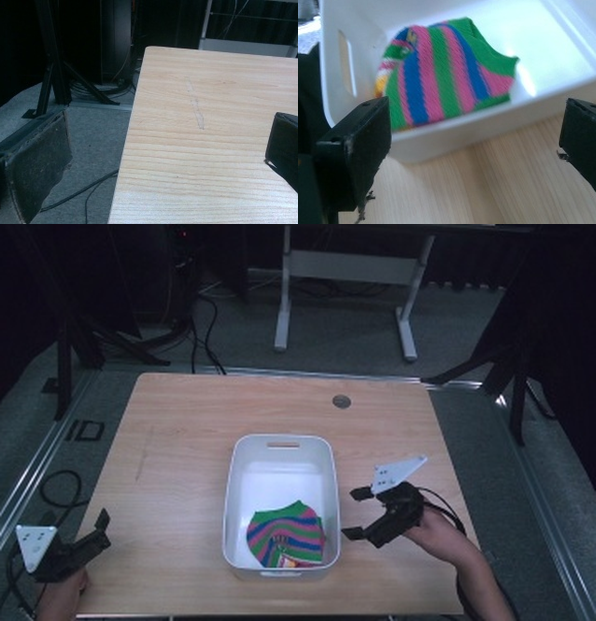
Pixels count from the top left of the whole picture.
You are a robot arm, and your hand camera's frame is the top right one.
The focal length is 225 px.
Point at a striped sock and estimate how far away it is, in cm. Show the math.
Position in the image: (441, 73)
Edge pixels: (377, 85), (504, 54)
Size in pixels = √((504 - 377)² + (85 - 54)²) = 131 px
Real size ≈ 13.0 cm
Depth = focal length · real size / size in pixels = 225 · 13.0 / 131 = 22.3 cm
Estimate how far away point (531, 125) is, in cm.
21.8
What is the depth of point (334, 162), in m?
0.06
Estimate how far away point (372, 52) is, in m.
0.27
